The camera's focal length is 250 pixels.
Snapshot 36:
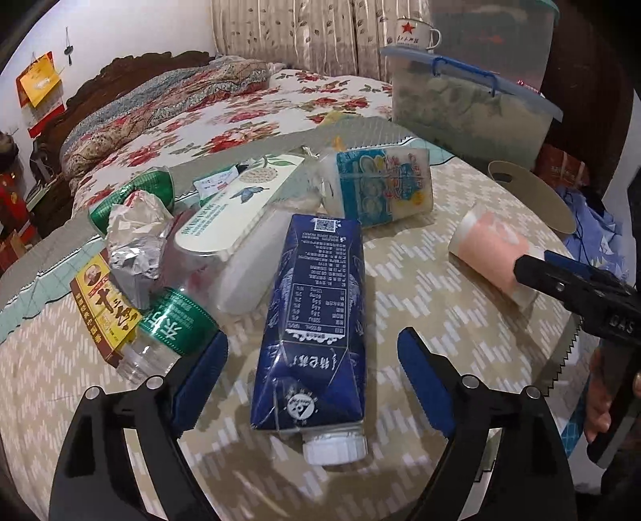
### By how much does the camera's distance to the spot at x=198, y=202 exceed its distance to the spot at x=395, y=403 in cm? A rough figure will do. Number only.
14

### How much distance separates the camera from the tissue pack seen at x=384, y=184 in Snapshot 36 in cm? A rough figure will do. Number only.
18

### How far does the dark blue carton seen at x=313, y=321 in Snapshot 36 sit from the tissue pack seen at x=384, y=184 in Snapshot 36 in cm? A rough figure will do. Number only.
13

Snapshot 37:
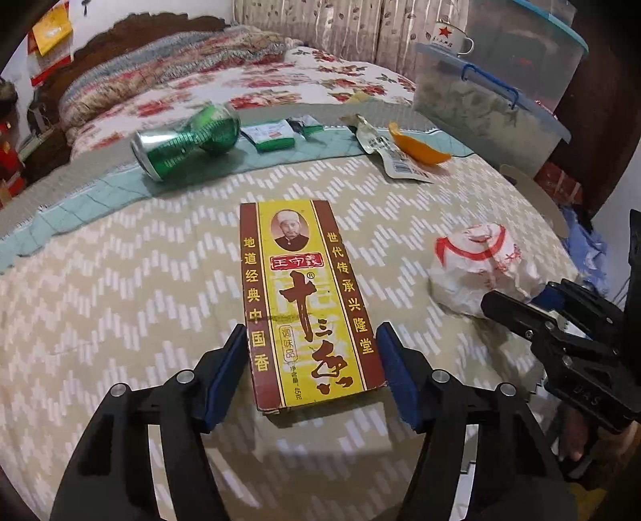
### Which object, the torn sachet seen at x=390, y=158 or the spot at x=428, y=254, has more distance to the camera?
torn sachet seen at x=390, y=158

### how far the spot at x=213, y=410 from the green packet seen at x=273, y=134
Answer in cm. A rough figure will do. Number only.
28

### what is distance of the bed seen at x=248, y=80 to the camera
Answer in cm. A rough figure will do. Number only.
72

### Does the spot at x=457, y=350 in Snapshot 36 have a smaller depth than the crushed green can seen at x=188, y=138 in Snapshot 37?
yes

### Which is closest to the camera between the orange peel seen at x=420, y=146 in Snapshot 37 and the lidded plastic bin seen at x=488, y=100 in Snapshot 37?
orange peel

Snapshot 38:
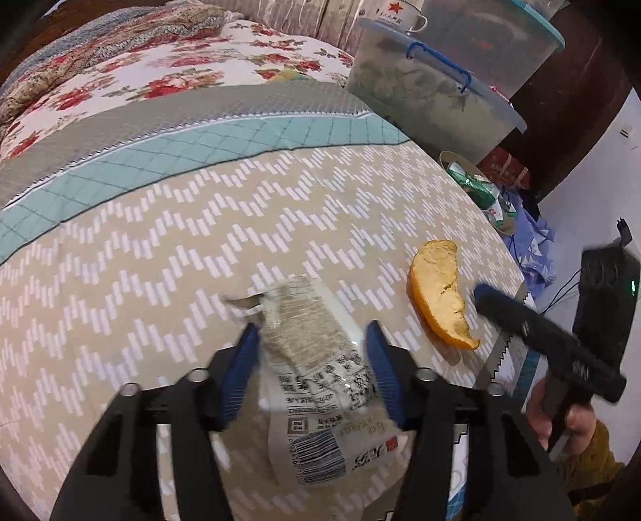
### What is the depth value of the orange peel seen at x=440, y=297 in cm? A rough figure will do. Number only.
16

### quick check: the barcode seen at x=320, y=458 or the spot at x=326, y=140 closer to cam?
barcode seen at x=320, y=458

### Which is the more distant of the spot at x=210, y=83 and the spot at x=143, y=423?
spot at x=210, y=83

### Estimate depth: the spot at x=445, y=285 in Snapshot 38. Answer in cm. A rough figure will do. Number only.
17

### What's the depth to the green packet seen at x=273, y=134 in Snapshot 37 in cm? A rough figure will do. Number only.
26

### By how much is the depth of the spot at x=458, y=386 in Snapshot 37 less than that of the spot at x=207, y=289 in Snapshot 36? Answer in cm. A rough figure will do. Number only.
5

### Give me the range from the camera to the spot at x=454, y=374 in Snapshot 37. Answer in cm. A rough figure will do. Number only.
13

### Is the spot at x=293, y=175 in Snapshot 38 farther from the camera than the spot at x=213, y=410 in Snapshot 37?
yes

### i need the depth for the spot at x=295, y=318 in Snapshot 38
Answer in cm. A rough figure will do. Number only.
13

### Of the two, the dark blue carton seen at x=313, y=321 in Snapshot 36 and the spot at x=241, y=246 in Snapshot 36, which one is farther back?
spot at x=241, y=246 in Snapshot 36

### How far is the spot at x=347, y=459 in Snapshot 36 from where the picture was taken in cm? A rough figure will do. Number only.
8

